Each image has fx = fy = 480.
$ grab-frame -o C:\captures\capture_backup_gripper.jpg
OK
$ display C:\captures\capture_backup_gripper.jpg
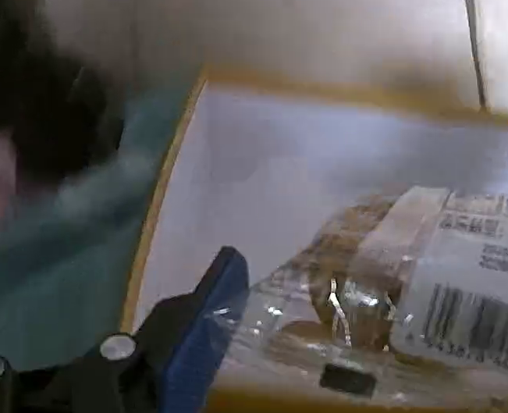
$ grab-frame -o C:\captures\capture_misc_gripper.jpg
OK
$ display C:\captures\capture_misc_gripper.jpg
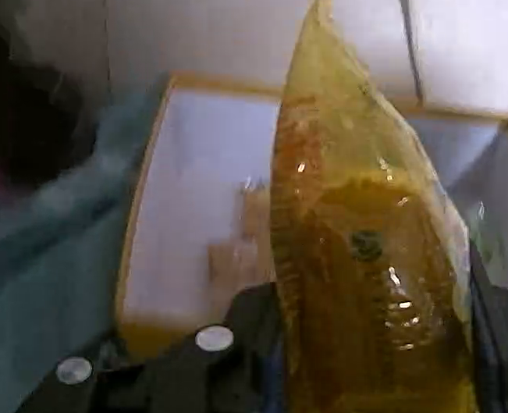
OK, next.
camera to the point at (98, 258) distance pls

About 37.8 cm

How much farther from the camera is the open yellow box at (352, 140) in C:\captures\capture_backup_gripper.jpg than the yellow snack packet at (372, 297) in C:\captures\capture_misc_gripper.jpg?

29.8 cm

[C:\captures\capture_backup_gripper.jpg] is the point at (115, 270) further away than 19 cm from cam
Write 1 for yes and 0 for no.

1

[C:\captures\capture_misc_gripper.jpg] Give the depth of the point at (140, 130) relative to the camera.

About 45.4 cm

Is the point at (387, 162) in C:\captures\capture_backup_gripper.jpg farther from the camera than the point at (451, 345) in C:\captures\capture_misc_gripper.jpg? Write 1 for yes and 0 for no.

1

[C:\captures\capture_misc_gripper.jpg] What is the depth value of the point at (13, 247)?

About 37.2 cm

